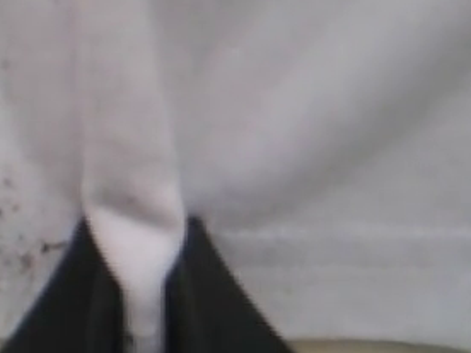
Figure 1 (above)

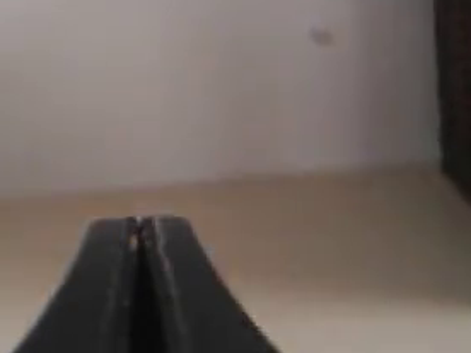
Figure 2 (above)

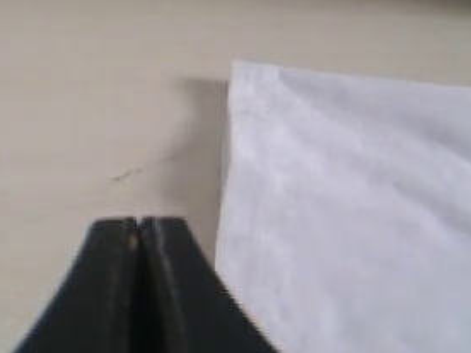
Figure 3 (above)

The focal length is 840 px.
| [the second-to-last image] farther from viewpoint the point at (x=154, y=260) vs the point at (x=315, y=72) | The point at (x=315, y=72) |
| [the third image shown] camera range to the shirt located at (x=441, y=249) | 35.7 centimetres |
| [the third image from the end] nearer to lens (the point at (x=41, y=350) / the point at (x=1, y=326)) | The point at (x=41, y=350) |
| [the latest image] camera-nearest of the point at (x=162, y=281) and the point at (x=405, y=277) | The point at (x=162, y=281) |
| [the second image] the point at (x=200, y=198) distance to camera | 70.0 centimetres |
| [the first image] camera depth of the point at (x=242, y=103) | 11.3 centimetres |
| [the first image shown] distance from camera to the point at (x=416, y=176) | 12.5 centimetres |
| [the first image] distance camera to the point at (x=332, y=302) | 13.1 centimetres |
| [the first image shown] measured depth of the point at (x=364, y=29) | 10.9 centimetres |
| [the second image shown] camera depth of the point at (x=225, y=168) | 73.0 centimetres |
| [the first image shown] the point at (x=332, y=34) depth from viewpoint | 11.0 centimetres |
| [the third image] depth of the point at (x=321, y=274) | 34.9 centimetres |
